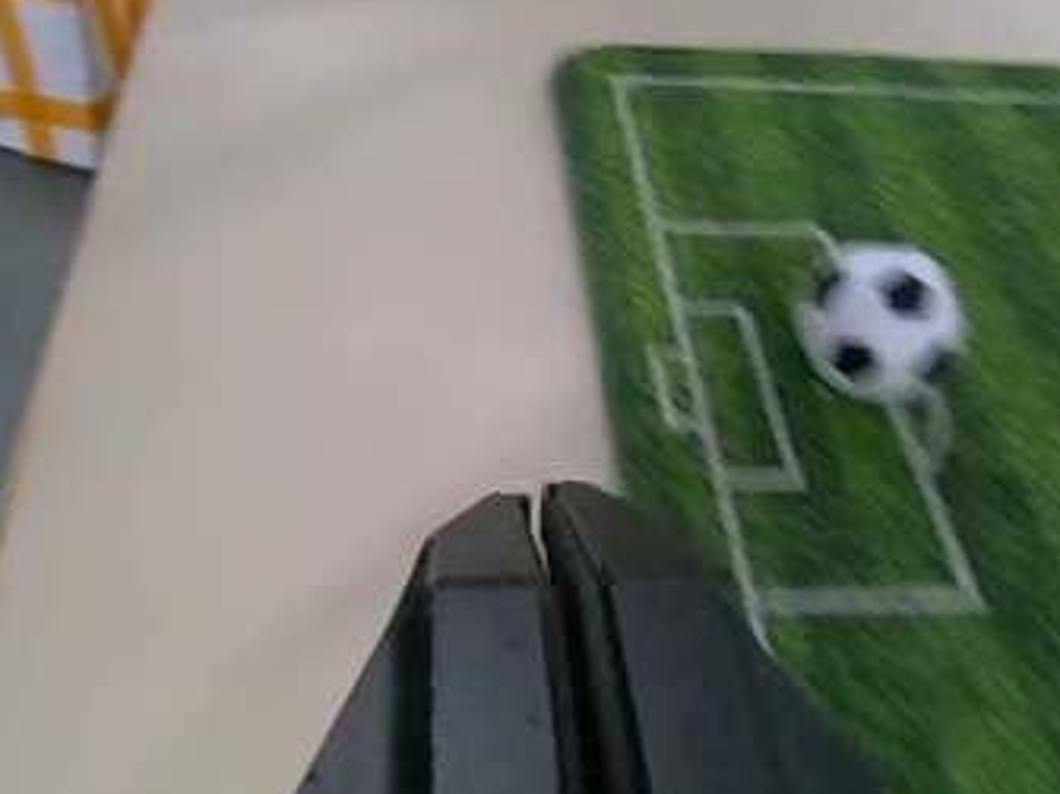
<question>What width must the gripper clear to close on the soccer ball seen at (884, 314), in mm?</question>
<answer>24 mm</answer>
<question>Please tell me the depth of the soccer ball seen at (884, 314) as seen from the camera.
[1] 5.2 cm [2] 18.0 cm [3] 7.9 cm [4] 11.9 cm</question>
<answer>[2] 18.0 cm</answer>
